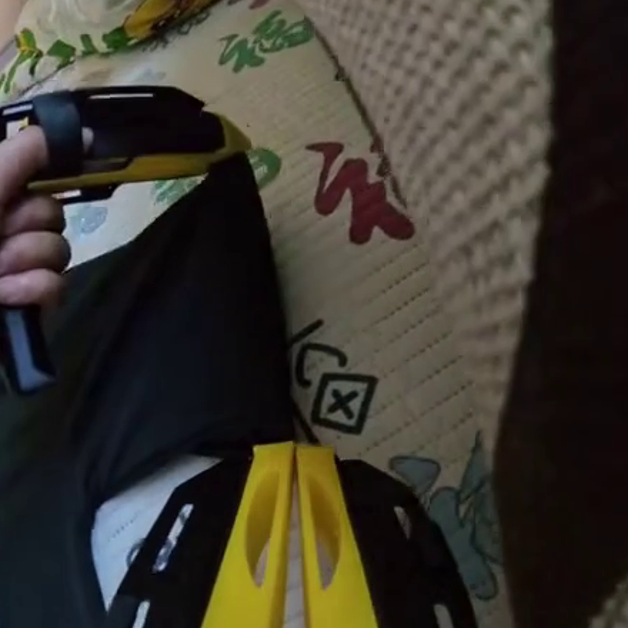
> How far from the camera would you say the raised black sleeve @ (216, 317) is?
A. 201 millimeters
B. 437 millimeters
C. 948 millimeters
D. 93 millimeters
A.
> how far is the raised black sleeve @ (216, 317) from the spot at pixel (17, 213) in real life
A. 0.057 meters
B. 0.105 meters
B.
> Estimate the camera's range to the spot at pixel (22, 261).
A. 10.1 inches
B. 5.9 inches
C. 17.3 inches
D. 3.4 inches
B.
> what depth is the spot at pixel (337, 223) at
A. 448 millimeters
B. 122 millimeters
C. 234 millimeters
C.
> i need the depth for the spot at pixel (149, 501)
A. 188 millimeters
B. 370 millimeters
A.
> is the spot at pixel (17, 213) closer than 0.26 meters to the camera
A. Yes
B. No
A.
